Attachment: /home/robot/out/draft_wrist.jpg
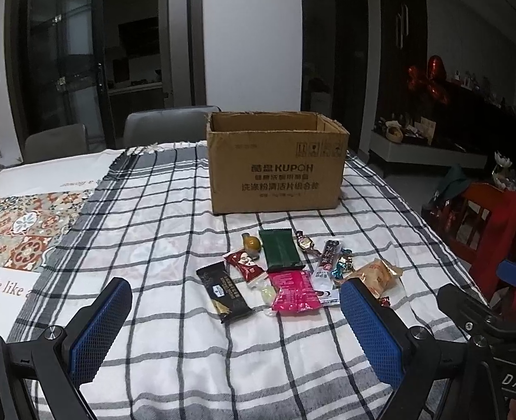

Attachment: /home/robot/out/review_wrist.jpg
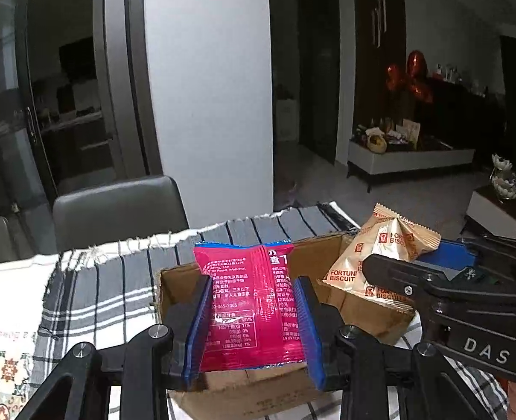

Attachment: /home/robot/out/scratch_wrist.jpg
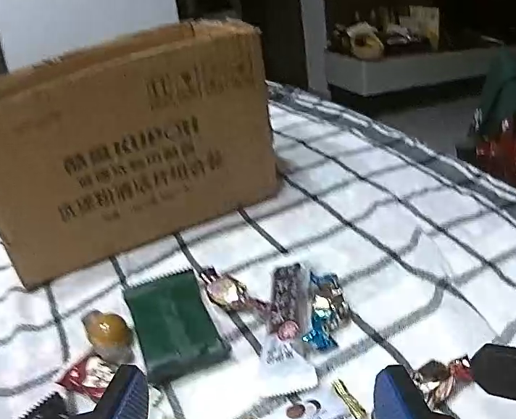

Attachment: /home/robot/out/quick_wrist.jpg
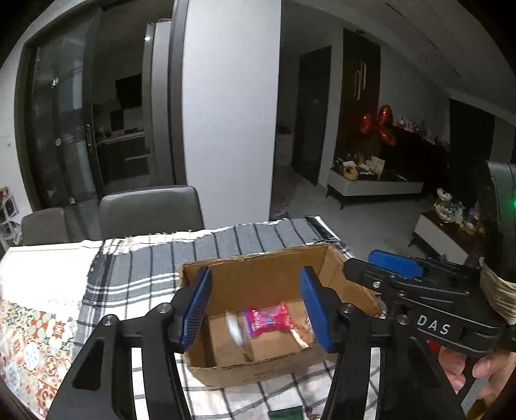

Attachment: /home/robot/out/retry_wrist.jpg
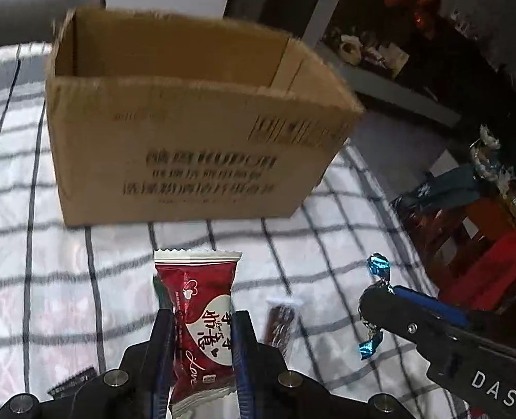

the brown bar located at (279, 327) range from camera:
0.25 meters
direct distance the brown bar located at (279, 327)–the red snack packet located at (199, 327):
0.16 meters
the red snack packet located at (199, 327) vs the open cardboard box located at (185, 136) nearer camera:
The red snack packet
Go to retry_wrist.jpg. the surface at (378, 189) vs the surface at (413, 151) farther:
The surface at (413, 151)
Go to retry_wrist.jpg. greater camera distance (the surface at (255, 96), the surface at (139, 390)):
The surface at (255, 96)
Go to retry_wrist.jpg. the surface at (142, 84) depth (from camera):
0.16 meters
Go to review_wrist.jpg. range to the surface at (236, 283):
0.12 meters
